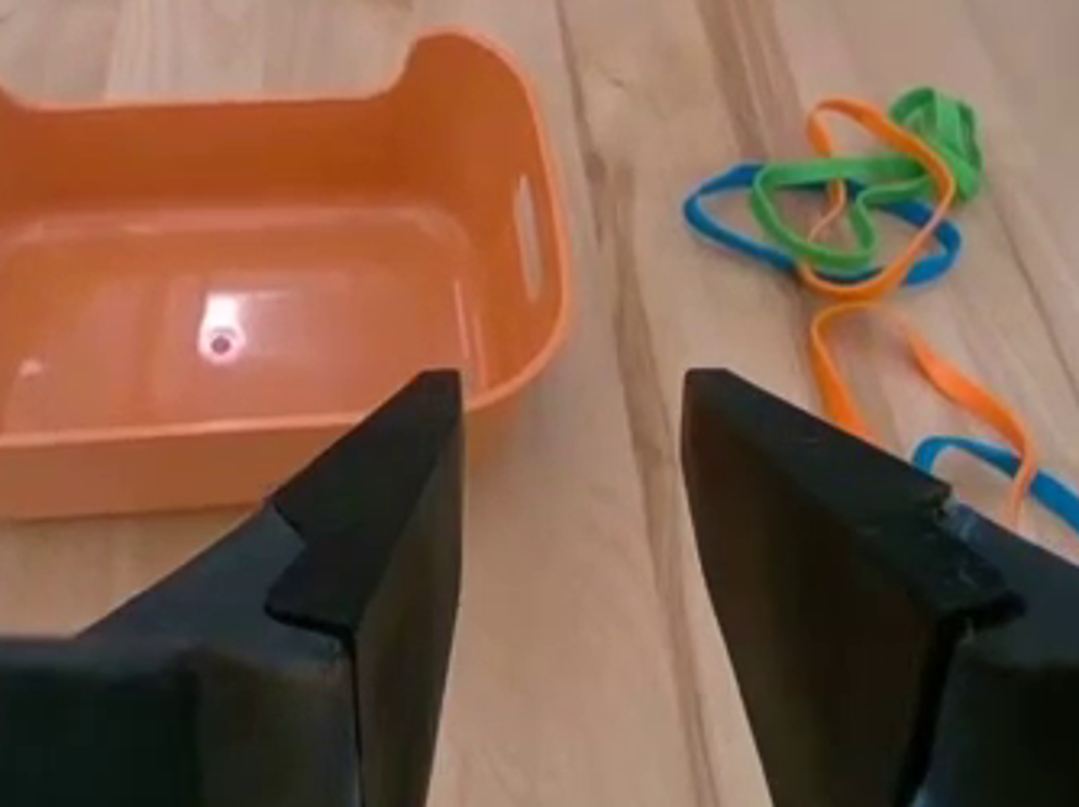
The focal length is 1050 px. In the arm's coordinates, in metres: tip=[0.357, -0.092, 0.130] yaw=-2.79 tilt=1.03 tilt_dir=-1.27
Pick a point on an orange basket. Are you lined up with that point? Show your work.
Orange basket: at (163, 292)
Spot straight below the gripper: (475, 753)
Error right in the image ≈ -0.080 m
Error up in the image ≈ 0.106 m
Image right, in the arm's axes = (cos(yaw), sin(yaw)) = (cos(-2.79), sin(-2.79)) = (-0.939, -0.344)
Image up, in the arm's axes = (-sin(yaw), cos(yaw)) = (0.344, -0.939)
Move = error right * image right + error up * image up = -0.080 * (-0.939, -0.344) + 0.106 * (0.344, -0.939) = (0.112, -0.072) m
Target = tip + move = (0.357, -0.092) + (0.112, -0.072) = (0.469, -0.164) m
Length of the move = sqrt(0.112^2 + (-0.072)^2) = 0.133 m
Lined up (within 0.02 m)? 0.133 >= 0.02, so no
